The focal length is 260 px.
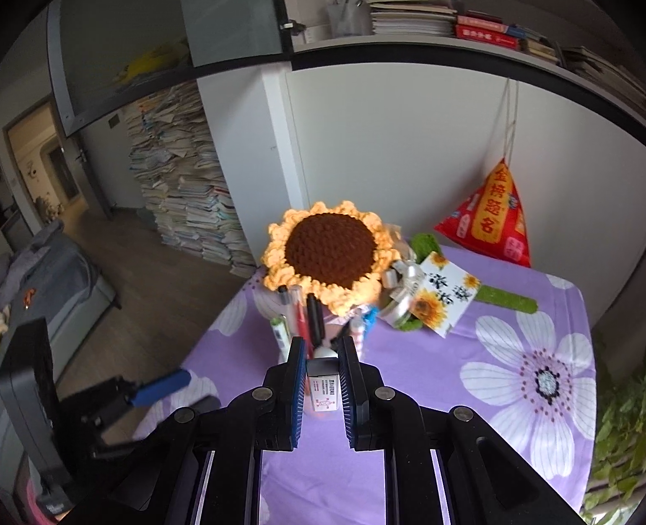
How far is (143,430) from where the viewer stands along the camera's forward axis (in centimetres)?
22.6

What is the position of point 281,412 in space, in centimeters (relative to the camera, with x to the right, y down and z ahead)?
(-1.3, 4.8, 7.2)

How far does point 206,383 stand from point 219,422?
0.880 ft

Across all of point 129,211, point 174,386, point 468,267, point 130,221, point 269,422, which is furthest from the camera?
point 129,211

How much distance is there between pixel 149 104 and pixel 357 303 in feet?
4.047

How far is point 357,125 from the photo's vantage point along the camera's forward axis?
53.7 cm

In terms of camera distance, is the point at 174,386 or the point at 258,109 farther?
the point at 258,109

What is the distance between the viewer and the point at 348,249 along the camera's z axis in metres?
0.340

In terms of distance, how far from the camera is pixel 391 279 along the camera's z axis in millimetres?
330

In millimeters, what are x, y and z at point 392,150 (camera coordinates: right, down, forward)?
(160, -260, 544)

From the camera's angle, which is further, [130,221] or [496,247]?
[130,221]

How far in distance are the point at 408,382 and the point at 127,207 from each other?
311.9 centimetres

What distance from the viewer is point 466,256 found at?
0.392 m

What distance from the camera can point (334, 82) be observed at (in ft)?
1.582

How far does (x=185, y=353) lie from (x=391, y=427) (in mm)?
1073

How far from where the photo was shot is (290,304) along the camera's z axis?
0.207 meters

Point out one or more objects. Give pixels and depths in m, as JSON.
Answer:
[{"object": "red pouch", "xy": [493, 219], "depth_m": 0.401}, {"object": "sunflower card", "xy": [443, 300], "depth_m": 0.307}, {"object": "crocheted sunflower", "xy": [330, 250], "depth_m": 0.337}, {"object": "small white eraser", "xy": [324, 385], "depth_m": 0.113}]

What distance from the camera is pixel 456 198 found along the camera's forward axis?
1.784 feet
